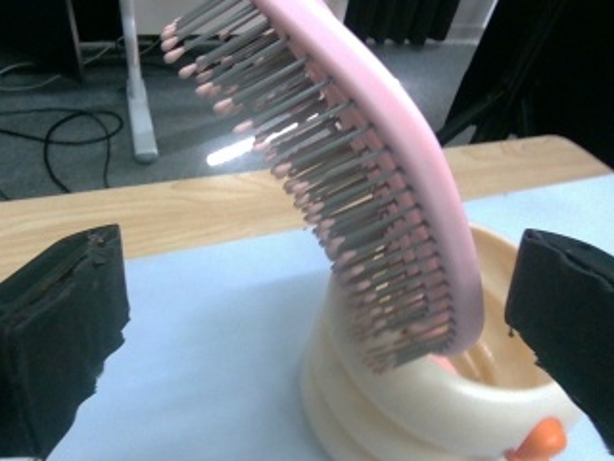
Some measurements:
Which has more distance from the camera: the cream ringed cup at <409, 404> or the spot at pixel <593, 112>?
The spot at pixel <593, 112>

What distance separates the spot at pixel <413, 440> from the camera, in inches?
6.0 in

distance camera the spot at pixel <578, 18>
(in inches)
42.3 in

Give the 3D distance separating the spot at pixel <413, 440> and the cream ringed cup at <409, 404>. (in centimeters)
2.3 cm

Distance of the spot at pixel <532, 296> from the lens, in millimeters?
89 mm

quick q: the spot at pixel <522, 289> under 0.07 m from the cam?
No

